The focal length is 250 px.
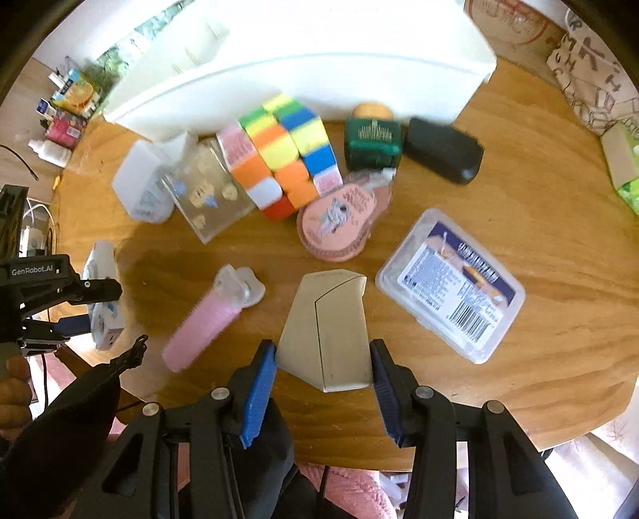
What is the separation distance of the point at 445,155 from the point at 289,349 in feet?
0.525

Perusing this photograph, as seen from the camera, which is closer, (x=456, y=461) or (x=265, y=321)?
(x=456, y=461)

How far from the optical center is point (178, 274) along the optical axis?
189 millimetres

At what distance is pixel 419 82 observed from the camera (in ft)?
0.349

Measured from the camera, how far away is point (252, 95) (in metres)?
0.133

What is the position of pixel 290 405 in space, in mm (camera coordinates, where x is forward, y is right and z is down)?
(173, -25, 95)

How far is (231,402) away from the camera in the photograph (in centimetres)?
7.3

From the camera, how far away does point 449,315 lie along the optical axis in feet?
0.425

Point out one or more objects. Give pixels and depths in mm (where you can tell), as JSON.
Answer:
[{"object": "clear lidded box", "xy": [451, 287]}, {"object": "colourful puzzle cube", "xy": [280, 156], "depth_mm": 114}, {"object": "pink comb", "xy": [208, 319], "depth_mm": 158}, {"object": "clear sticker case", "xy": [208, 191]}, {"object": "beige wedge-shaped case", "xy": [328, 331], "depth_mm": 115}, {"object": "pink round case", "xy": [339, 219], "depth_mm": 154}]

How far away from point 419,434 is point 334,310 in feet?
0.234

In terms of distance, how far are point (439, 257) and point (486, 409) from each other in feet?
0.294

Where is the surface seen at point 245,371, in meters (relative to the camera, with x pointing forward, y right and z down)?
(0.091, -0.031, 0.036)

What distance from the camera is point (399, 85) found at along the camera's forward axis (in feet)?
0.373

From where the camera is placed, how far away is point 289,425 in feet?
0.568

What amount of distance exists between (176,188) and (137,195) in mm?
43

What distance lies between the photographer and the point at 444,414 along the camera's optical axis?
0.062 metres

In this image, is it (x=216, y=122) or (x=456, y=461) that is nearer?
(x=456, y=461)

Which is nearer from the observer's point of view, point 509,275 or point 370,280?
point 509,275
